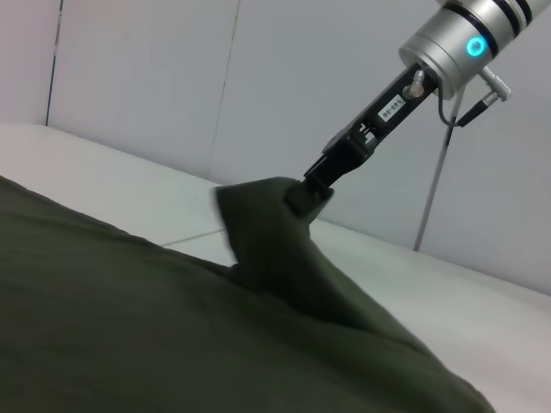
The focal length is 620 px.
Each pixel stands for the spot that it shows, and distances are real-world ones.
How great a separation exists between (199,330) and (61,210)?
305 millimetres

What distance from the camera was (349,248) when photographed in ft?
2.81

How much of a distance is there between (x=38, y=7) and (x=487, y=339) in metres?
0.95

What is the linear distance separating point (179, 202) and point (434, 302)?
0.38 metres

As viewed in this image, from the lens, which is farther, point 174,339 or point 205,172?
point 205,172

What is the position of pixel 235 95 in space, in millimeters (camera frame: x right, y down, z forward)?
(-67, -187, 1043)

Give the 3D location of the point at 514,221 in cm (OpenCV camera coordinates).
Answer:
(32.2, 2.0, 85.8)

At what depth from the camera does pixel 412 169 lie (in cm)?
91.6

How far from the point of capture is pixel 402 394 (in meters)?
0.47

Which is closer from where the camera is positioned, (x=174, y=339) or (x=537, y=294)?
(x=174, y=339)

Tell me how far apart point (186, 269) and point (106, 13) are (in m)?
0.70

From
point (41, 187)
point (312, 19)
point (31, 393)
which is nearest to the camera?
point (31, 393)

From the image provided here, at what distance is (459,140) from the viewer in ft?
2.89

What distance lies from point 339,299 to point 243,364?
123 millimetres

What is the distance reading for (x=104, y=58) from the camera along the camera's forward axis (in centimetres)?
115.1

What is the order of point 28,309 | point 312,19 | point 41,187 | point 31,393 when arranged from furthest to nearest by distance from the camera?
point 312,19, point 41,187, point 28,309, point 31,393

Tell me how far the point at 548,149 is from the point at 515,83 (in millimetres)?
97

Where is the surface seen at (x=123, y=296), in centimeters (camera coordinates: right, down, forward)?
(-13.2, 7.8, 53.6)

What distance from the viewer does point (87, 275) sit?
22.14 inches

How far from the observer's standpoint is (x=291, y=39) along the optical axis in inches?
38.62

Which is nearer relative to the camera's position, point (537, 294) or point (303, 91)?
point (537, 294)

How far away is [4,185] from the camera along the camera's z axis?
756 mm

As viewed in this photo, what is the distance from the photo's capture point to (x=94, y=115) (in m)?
1.18
